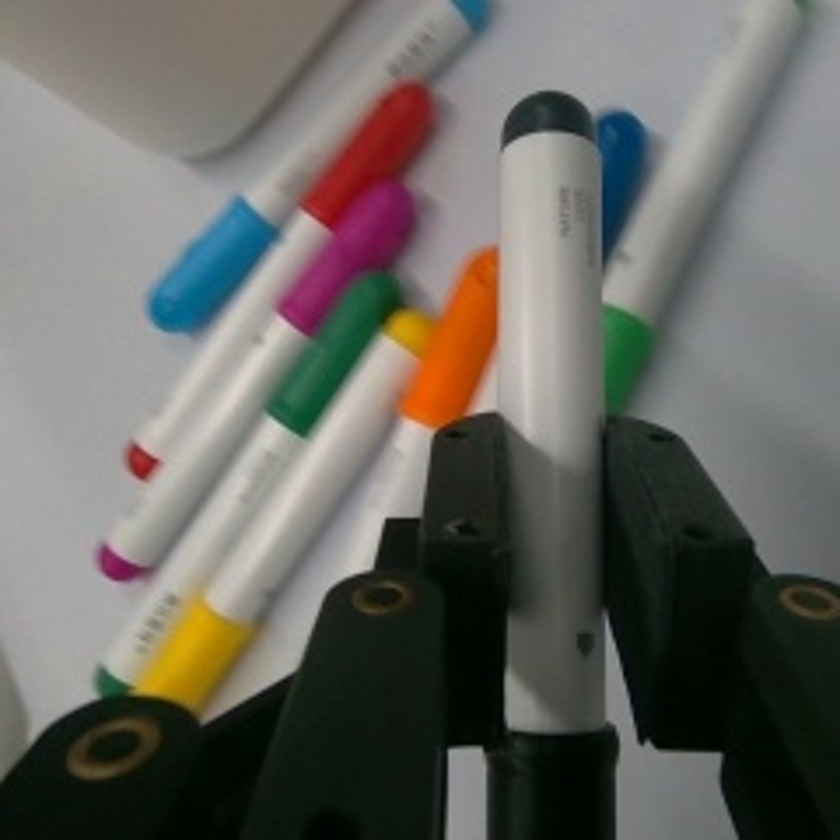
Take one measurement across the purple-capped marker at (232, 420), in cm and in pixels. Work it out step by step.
Real span ~ 13.6 cm
Endpoints: (116, 578), (405, 186)
Apparent span = sqrt((405 - 116)**2 + (578 - 186)**2) = 487 px
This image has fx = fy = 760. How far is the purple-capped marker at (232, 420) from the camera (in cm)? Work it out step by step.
Depth = focal length * real span / apparent span = 760 * 13.6 / 487 = 21.2 cm
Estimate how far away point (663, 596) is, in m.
0.07
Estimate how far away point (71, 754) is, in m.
0.05
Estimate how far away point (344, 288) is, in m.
0.20
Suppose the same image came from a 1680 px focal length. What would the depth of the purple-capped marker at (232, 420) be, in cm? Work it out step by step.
Depth = focal length * real span / apparent span = 1680 * 13.6 / 487 = 46.9 cm
